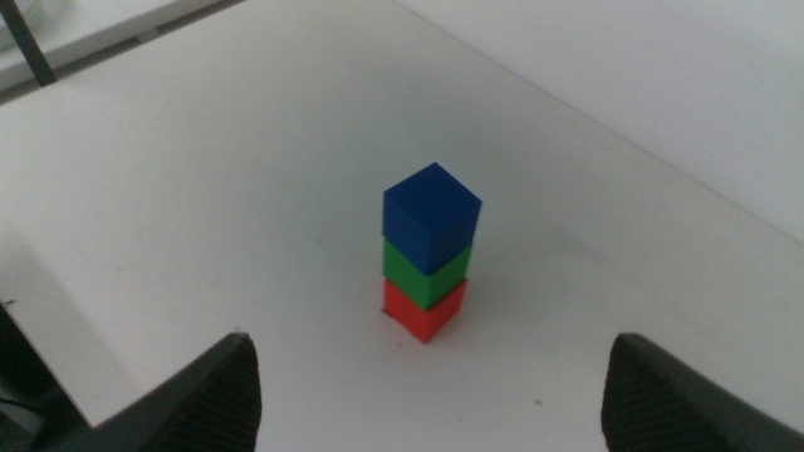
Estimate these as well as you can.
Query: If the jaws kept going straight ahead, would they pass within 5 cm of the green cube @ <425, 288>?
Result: No.
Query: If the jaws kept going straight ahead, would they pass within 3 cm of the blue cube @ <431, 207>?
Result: No.
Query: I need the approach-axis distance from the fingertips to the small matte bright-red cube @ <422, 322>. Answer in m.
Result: ~0.313 m.
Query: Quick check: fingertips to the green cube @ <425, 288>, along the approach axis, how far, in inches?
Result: ~11.3 in.
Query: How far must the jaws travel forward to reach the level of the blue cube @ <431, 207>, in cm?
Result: ~26.9 cm.
